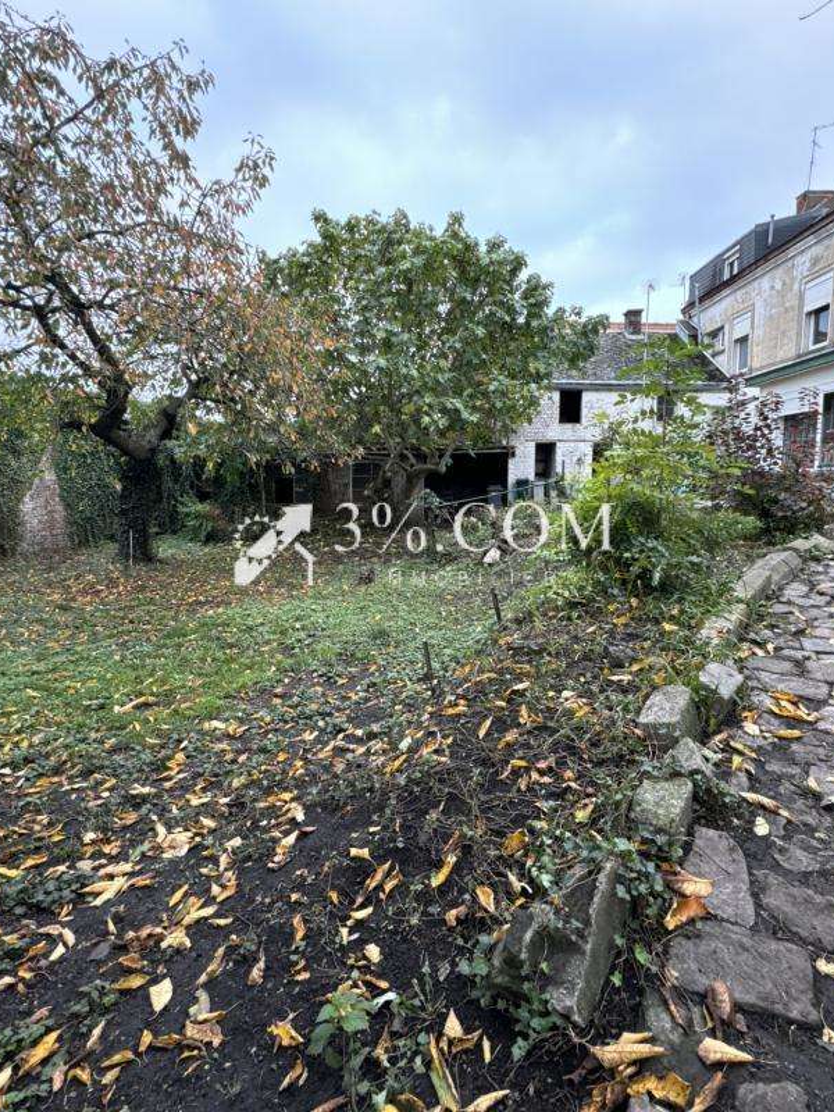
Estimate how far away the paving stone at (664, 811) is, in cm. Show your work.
Opposite edges: (629, 808), (693, 808)
Physical size ≈ 19.8 cm
Size in the image = 693 − 629 = 64 px
Focal length ≈ 570 px
Distance = focal length × physical size / size in the image = 570 × 19.8 / 64 = 176.3 cm
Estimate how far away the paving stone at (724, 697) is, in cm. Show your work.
Opposite edges: (718, 661), (718, 725)
Physical size ≈ 26.8 cm
Size in the image = 725 − 661 = 64 px
Distance = focal length × physical size / size in the image = 570 × 26.8 / 64 = 238.7 cm
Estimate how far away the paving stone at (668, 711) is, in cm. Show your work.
Opposite edges: (637, 719), (700, 719)
Physical size ≈ 23.7 cm
Size in the image = 700 − 637 = 63 px
Distance = focal length × physical size / size in the image = 570 × 23.7 / 63 = 214.4 cm
